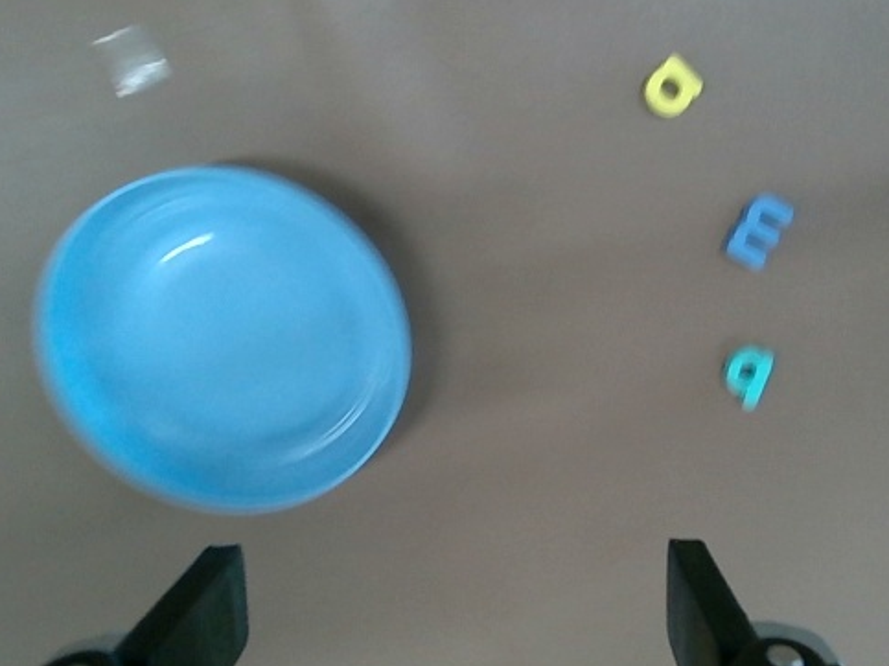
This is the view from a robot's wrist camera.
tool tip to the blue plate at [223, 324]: 28.3 cm
